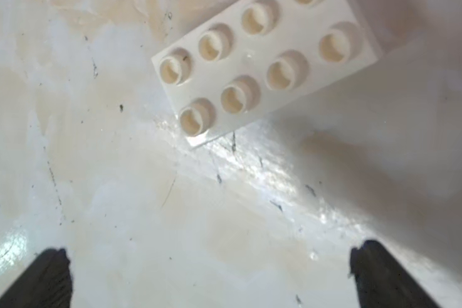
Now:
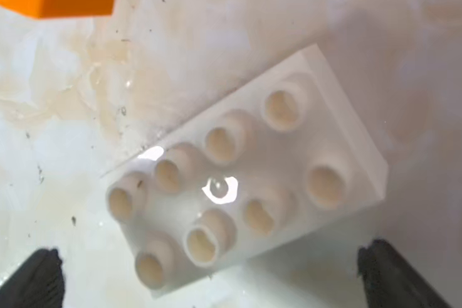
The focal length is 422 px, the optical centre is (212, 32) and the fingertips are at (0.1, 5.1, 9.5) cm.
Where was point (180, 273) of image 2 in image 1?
[214, 125]
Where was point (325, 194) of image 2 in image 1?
[333, 56]
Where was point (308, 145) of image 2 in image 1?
[321, 20]
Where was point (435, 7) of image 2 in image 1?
out of view
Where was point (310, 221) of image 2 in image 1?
[320, 79]
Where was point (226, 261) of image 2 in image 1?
[252, 115]
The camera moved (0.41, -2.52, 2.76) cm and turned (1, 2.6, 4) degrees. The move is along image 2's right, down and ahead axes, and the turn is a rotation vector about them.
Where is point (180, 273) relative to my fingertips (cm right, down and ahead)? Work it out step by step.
In image 1: (214, 125)
Lens distortion: small
Without the rotation = (214, 125) rotated by (-1, -2.6, -4) degrees = (202, 133)
Parallax in y = 133 - 273 = -140 px
Pixels from centre = 133 - 32 = 101 px
Depth = (focal length * move down - pixels from centre * move ahead) / parallax = (422 * (-2.52) - 101 * 2.76) / (-140) = (-1063.44 - 278.76) / (-140) = -1342.2 / (-140) = 9.6 cm
Right of the camera: about -0.7 cm
Down from the camera: about 5.1 cm
Offset = (right, down, depth) - fingertips = (-0.7, 5.1, 9.6) - (0.1, 5.1, 9.5) = (-0.8, 0.0, 0.1) cm
If I closed now, would that point be between the fingertips? yes
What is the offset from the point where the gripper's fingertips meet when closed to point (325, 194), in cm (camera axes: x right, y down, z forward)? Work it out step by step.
In image 1: (333, 56)
Lens distortion: small
Without the rotation = (333, 56) rotated by (-1, -2.6, -4) degrees = (314, 55)
Parallax in y = 55 - 194 = -139 px
Pixels from centre = 55 - 32 = 23 px
Depth = (focal length * move down - pixels from centre * move ahead) / parallax = (422 * (-2.52) - 23 * 2.76) / (-139) = (-1063.44 - 63.48) / (-139) = -1126.92 / (-139) = 8.1 cm
Right of the camera: about 2.2 cm
Down from the camera: about 2.9 cm
Offset = (right, down, depth) - fingertips = (2.2, 2.9, 8.1) - (0.1, 5.1, 9.5) = (2.1, -2.2, -1.4) cm
If I closed now, would that point be between the fingertips? no
